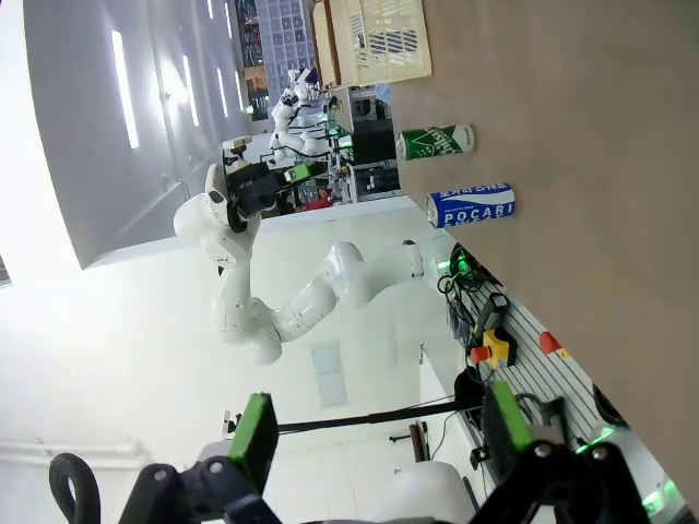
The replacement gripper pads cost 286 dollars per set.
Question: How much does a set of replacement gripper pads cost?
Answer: 286 dollars

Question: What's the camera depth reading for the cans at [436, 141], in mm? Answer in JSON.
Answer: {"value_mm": 608}

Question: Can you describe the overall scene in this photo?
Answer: The image, which appears turned on its side, shows a robotics workspace with a brown tabletop holding two drink cans and a cream plastic basket. A white robot arm is mounted nearby, with more robotic equipment in the background. Black gripper fingers with green pads show at the edge of the view.

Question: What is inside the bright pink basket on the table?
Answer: The basket isn't pink; it is cream or pale yellow.

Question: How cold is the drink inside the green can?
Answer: I can't tell the drink's temperature from a photo.

